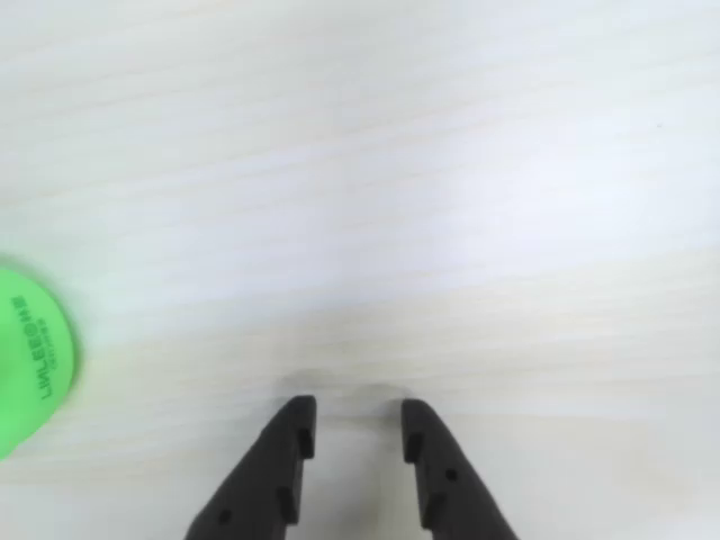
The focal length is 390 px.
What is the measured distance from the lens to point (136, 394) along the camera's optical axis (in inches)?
5.68

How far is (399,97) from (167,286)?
4.12 inches

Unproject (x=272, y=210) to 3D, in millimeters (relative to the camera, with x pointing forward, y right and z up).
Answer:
(137, -20, 30)

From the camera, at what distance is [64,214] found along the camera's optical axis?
0.144m

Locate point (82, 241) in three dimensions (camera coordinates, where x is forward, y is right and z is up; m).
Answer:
(0.144, -0.090, 0.020)

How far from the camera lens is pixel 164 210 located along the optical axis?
141 millimetres

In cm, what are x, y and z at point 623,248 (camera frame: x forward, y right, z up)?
(12.7, 9.5, 1.5)

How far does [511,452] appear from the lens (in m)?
0.132

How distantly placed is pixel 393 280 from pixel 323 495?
8.0cm

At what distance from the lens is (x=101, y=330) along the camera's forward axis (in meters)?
0.145

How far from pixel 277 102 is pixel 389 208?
0.177ft

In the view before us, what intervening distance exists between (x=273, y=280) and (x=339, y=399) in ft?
0.157

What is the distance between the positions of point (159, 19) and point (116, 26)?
0.055 feet

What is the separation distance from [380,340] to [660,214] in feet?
0.323

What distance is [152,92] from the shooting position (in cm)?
14.1

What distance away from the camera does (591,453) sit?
130 millimetres

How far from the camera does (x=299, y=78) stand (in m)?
0.135

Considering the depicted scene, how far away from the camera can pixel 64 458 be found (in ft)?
0.486
